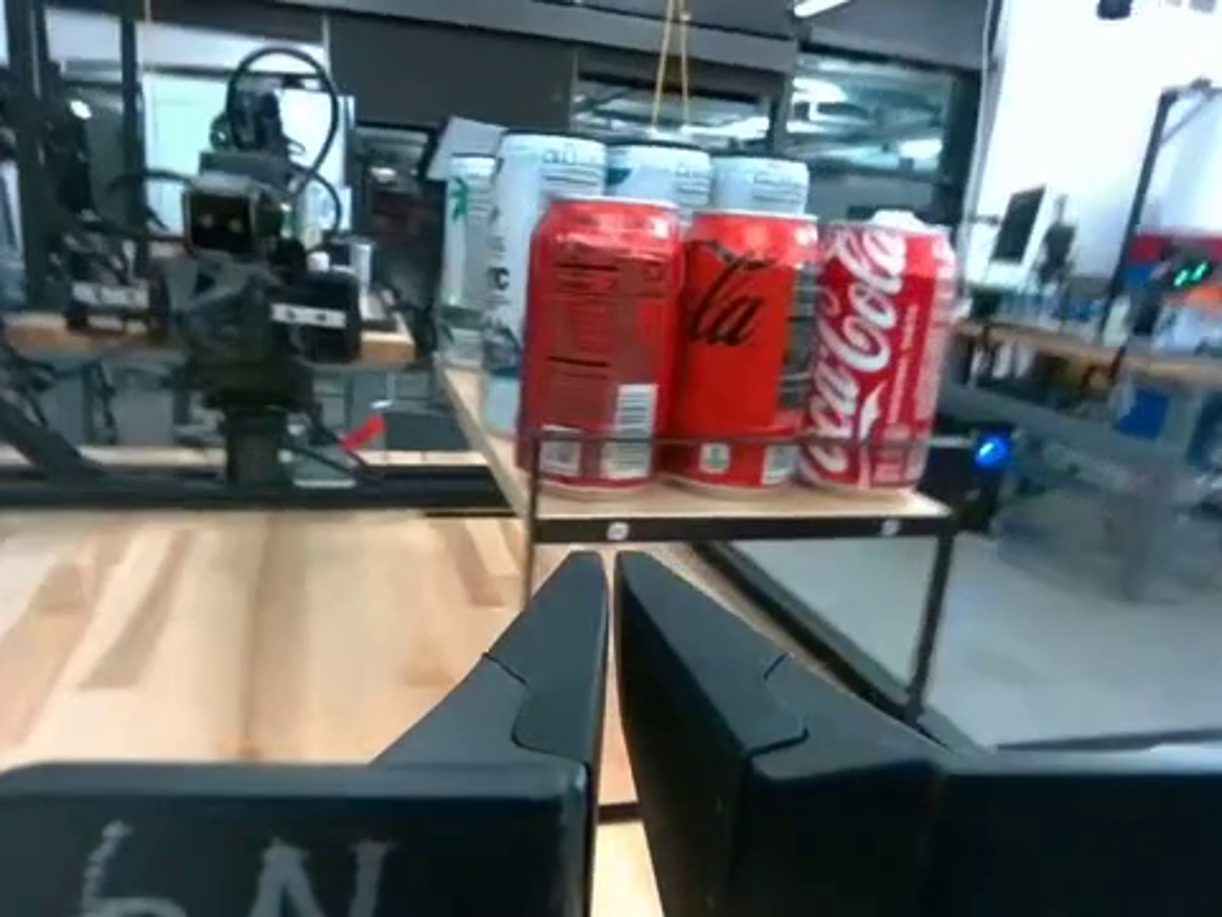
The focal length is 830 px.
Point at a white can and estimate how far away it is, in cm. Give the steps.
Location: (762, 182)
Endpoints: (714, 184), (808, 184)
Apparent size = 808 − 714 = 94 px
Real size ≈ 5.0 cm
Depth = focal length × real size / apparent size = 830 × 5.0 / 94 = 44.1 cm
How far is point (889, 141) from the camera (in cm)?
406.2
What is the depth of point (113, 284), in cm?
54.1
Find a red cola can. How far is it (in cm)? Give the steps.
Location: (887, 304)
Endpoints: (868, 487), (893, 224)
Apparent size = √((893 − 868)² + (487 − 224)²) = 264 px
Real size ≈ 12.1 cm
Depth = focal length × real size / apparent size = 830 × 12.1 / 264 = 38.0 cm
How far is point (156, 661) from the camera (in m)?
0.479
